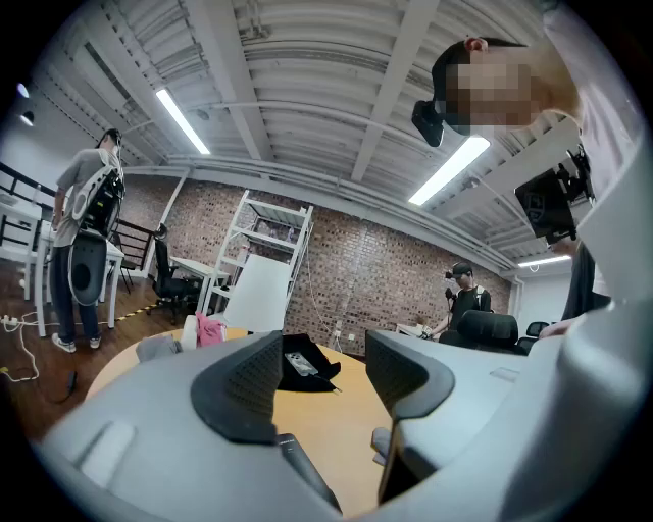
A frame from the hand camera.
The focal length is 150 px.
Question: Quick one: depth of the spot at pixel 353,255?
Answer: 2583 millimetres

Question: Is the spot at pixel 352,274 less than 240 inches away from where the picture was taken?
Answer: yes

